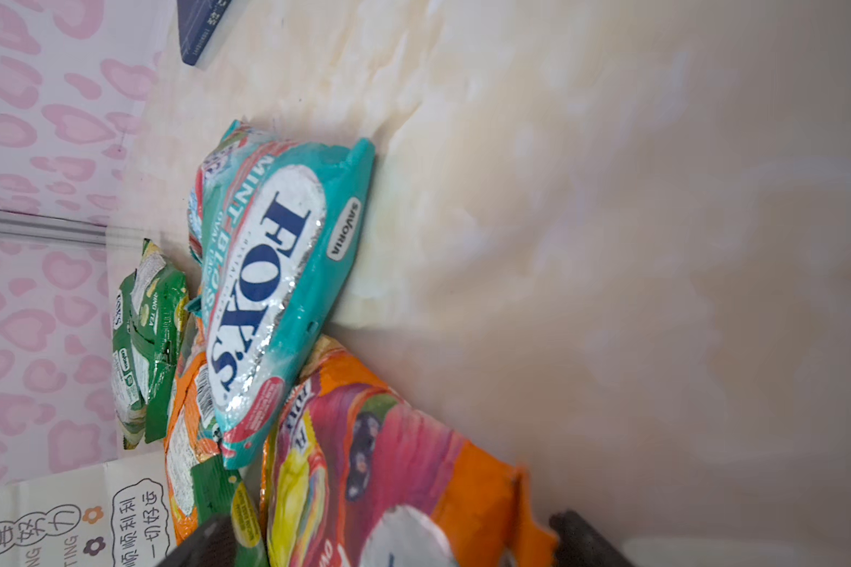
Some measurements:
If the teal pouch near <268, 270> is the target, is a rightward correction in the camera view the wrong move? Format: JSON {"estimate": "yes"}
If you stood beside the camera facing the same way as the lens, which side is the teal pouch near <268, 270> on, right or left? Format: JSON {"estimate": "left"}
